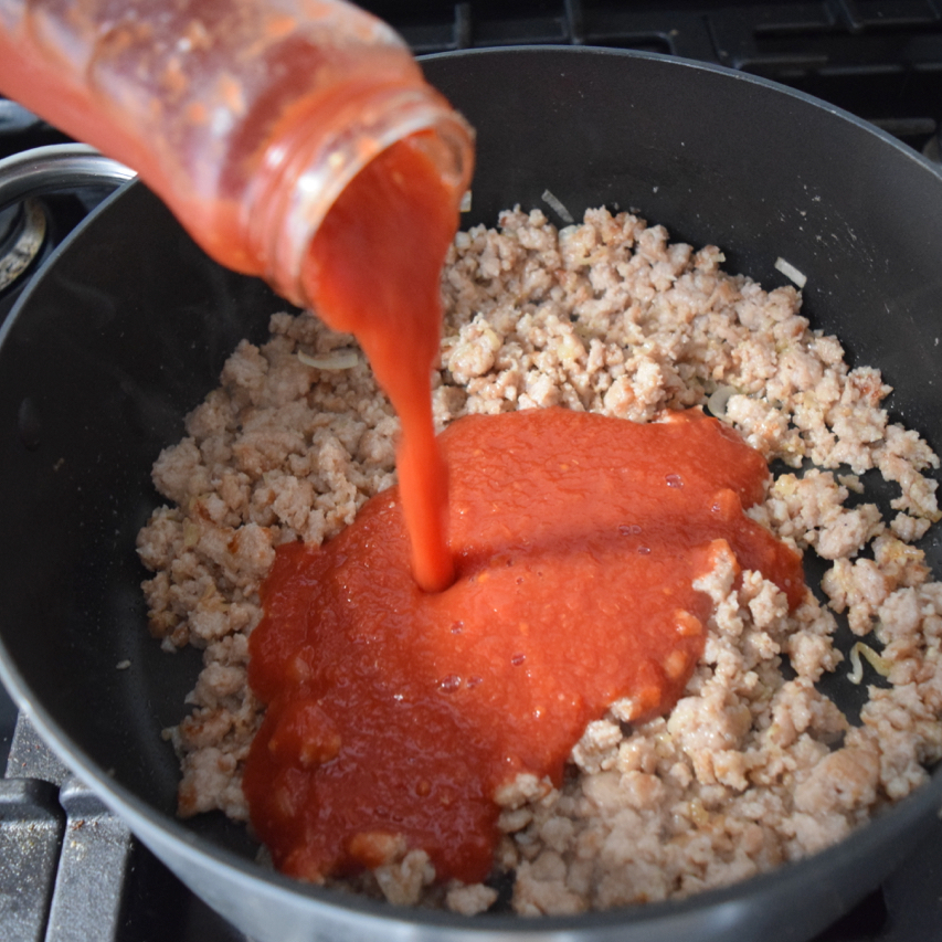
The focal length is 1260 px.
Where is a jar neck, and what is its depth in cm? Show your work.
Position in the image: (338, 161)
Endpoints: (245, 237), (440, 96)
Size in pixels = √((440 - 245)² + (237 - 96)²) = 241 px
Physical size ≈ 5.0 cm
Depth = focal length · physical size / size in pixels = 1260 · 5.0 / 241 = 26.1 cm
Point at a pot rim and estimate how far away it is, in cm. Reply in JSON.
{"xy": [600, 920], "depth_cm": 23.6}
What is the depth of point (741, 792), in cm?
33.8
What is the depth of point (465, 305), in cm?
43.7
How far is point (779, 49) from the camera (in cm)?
45.3
